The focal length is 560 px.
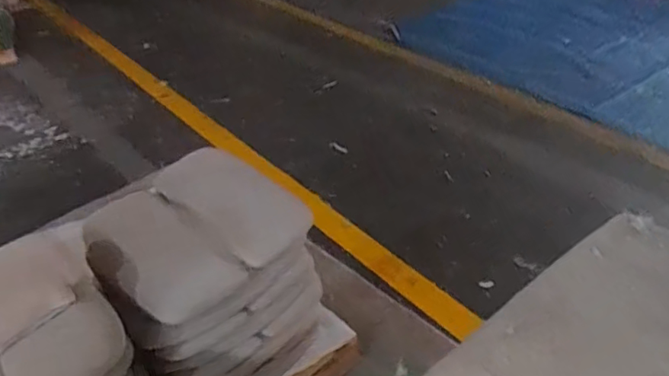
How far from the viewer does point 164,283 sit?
1219mm

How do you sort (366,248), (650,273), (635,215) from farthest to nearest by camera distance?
(366,248)
(635,215)
(650,273)

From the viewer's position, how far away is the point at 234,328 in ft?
4.076

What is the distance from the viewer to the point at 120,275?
1.189 m

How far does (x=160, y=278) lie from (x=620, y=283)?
0.898m

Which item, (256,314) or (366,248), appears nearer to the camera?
(256,314)

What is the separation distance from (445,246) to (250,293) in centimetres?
138.7

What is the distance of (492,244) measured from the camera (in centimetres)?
247.7

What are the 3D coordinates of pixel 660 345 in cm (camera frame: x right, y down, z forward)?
(40.5, 19.5, 69.9)

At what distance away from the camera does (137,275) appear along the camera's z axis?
1.236m

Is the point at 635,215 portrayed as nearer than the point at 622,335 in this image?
No

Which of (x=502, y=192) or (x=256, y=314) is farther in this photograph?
(x=502, y=192)

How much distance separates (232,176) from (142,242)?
0.267 metres

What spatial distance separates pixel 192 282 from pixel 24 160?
65.87 inches

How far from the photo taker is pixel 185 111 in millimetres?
2846

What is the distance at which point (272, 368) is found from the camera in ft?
4.814

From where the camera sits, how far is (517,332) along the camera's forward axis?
0.739 metres

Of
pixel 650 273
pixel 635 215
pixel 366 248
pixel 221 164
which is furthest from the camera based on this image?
pixel 366 248

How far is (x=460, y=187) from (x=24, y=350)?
6.121 ft

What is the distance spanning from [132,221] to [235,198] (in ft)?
0.798

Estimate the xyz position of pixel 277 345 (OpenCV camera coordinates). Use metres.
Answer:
(-0.139, 0.386, 1.380)

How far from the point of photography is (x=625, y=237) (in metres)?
0.862

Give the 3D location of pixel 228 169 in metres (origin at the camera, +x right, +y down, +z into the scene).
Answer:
(-0.265, -0.047, 1.415)
